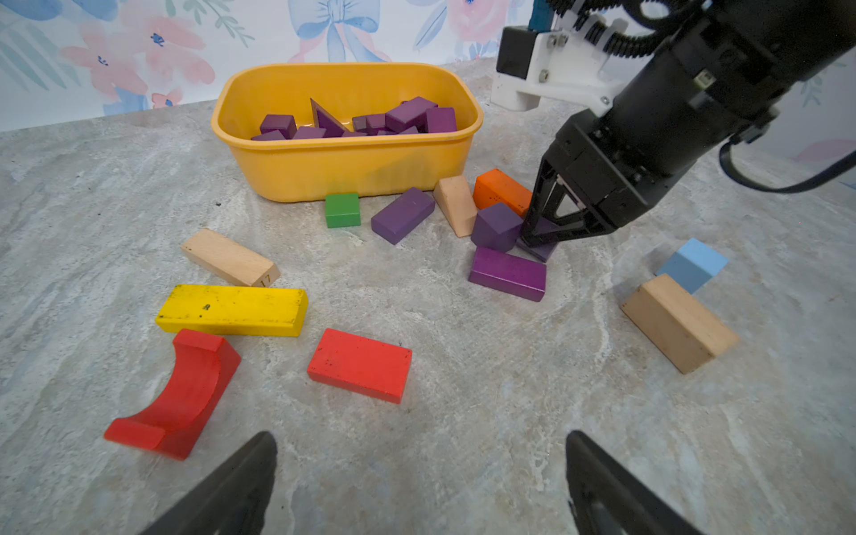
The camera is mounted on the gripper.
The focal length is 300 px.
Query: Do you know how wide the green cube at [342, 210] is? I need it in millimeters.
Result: Around 30 mm, I'd say.
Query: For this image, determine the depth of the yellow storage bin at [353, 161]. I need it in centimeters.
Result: The yellow storage bin at [353, 161] sits about 26.4 cm away.
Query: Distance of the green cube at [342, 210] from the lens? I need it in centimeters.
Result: About 27.2 cm from the camera.
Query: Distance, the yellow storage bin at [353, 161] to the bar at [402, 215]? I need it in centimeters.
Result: Roughly 6.1 cm in a straight line.
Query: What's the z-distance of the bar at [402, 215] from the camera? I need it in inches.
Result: Depth: 10.7 in.
